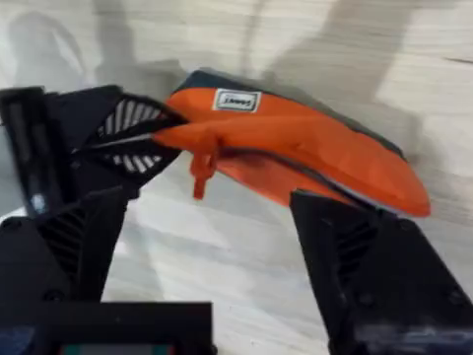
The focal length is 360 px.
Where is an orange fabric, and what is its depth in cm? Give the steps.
Position in the image: (286, 129)
Edge pixels: (154, 138), (403, 159)
Span in pixels = √((403 − 154)² + (159 − 138)²) = 250 px
Real span ≈ 18.9 cm
Depth = focal length × real span ÷ span in pixels = 360 × 18.9 ÷ 250 = 27.2 cm
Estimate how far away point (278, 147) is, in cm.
25.1
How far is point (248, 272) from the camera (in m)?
0.414
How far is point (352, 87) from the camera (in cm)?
30.8
